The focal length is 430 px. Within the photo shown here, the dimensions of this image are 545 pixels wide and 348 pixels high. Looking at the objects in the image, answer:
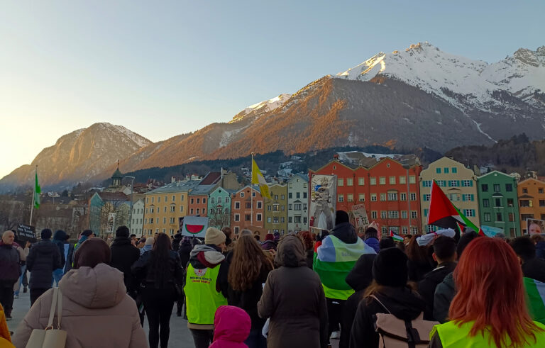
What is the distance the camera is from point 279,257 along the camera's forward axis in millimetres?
4695

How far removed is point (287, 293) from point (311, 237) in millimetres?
4242

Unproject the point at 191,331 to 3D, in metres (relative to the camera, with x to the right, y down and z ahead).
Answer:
(-1.10, 2.15, 5.80)

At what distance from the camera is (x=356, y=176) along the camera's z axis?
70438 millimetres

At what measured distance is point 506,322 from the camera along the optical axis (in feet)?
6.65

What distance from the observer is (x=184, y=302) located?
11.5m

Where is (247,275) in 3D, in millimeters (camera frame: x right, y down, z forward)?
(-305, 1229, 5156)

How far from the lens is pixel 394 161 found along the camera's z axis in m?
67.9

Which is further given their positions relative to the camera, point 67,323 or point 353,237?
point 353,237

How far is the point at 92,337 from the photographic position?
9.86 feet

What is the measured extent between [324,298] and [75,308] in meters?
2.62

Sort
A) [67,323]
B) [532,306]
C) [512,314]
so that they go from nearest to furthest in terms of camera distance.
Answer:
1. [512,314]
2. [67,323]
3. [532,306]

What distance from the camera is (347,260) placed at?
19.5 ft

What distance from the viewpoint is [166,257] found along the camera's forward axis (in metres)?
6.50

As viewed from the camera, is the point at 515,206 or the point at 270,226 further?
the point at 270,226

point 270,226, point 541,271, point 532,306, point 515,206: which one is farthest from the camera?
point 270,226

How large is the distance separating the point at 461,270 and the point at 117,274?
2286mm

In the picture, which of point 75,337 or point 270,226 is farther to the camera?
point 270,226

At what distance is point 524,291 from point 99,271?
2623mm

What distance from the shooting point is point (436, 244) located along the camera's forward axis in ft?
15.2

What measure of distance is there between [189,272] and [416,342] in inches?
136

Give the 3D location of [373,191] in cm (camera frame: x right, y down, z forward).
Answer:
(1632, 286, 6869)

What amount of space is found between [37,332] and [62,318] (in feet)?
0.66
